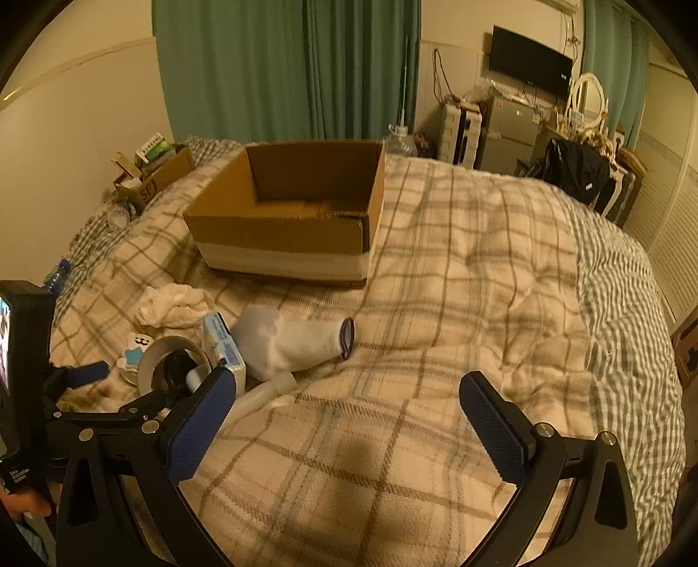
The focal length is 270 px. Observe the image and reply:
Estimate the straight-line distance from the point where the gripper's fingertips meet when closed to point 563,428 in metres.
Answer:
0.217

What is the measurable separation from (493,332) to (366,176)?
287 millimetres

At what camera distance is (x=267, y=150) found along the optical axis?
383 millimetres

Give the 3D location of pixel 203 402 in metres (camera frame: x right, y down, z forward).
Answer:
(-0.050, 0.038, 0.076)

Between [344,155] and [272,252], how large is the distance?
20.4cm

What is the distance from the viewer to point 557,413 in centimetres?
17.8

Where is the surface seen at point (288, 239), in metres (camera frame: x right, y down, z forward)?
(-0.063, -0.050, 0.262)

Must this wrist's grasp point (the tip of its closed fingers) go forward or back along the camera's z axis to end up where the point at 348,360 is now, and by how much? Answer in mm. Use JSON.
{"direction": "forward", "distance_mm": 119}

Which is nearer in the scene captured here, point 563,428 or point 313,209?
point 563,428

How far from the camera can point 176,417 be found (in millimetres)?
65

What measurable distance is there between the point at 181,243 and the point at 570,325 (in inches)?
21.00

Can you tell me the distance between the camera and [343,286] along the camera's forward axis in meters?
0.306

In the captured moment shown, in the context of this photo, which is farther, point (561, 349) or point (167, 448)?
point (561, 349)

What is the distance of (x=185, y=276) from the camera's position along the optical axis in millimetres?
314

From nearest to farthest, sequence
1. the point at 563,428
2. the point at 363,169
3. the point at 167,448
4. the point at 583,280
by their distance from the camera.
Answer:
the point at 167,448 < the point at 563,428 < the point at 583,280 < the point at 363,169

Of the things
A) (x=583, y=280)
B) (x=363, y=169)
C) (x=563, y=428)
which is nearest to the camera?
(x=563, y=428)

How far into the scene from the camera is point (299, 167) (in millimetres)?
400

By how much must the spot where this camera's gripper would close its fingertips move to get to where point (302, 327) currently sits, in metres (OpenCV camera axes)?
(-0.043, -0.003, 0.107)

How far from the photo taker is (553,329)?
0.758 feet

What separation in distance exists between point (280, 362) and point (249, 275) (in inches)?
5.39

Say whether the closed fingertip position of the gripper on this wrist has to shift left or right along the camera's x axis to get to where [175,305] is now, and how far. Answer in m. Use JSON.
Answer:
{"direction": "left", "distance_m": 0.211}

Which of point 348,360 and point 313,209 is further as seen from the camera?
point 313,209

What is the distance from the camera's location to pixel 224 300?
0.965 ft

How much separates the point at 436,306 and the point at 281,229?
17.7 centimetres

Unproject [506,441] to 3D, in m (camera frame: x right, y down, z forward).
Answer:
(0.049, 0.048, 0.066)

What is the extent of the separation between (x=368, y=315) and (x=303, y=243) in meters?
0.099

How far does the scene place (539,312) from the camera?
24.7 centimetres
